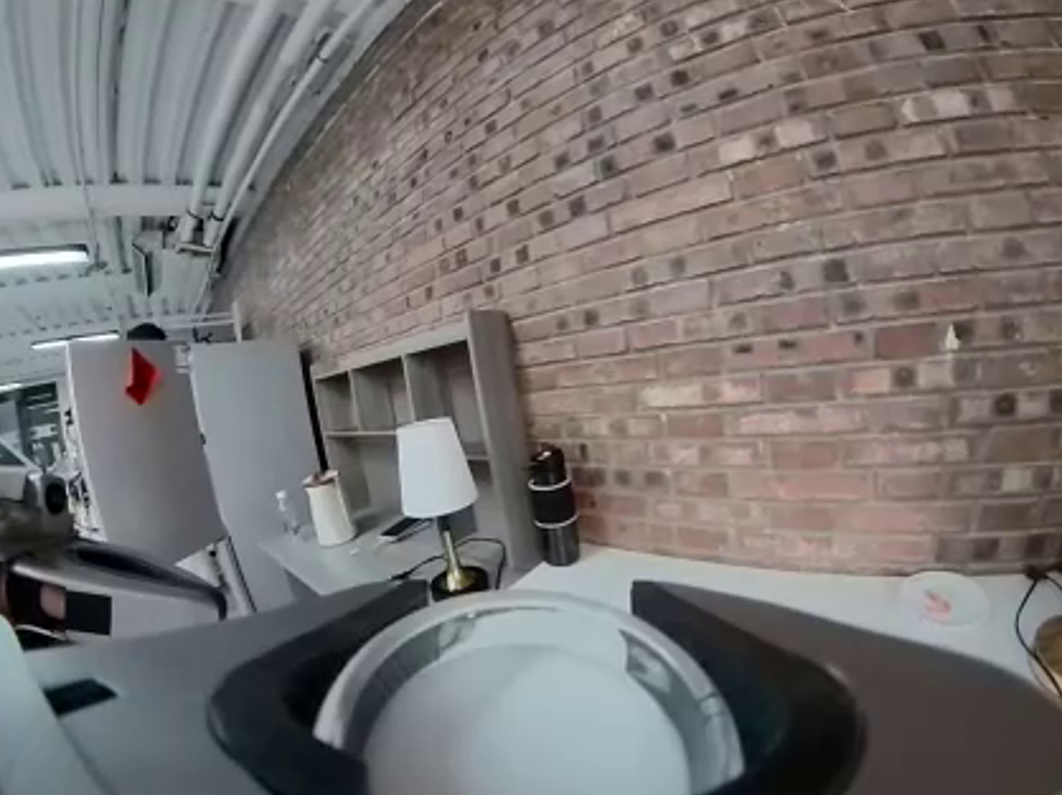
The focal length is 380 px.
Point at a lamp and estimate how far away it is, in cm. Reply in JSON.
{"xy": [433, 473], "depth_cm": 71.9}
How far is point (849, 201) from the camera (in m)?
0.448
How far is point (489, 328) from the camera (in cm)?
87.2
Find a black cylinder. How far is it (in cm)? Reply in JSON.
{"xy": [547, 473], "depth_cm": 78.6}
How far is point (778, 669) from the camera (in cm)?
6.4
